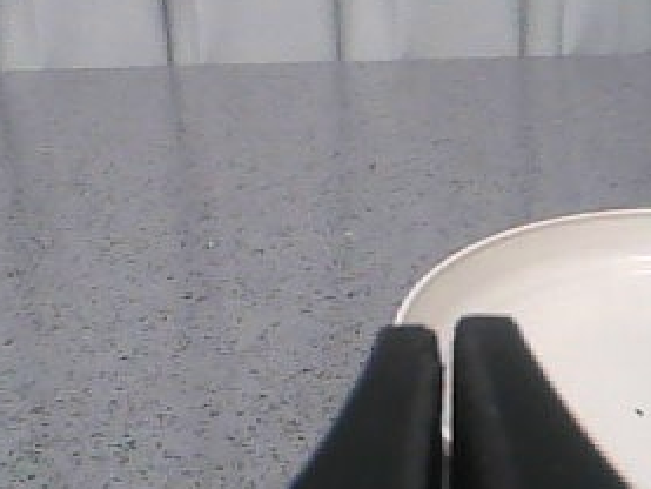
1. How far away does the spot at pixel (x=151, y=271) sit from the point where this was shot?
50.9 centimetres
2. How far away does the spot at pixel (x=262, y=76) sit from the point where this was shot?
77.9 centimetres
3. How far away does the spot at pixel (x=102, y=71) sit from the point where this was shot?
81.9 centimetres
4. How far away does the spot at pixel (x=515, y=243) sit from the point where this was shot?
43.7 centimetres
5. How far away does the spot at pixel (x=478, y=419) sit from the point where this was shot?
9.5 centimetres
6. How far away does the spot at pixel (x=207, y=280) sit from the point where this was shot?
49.4 centimetres
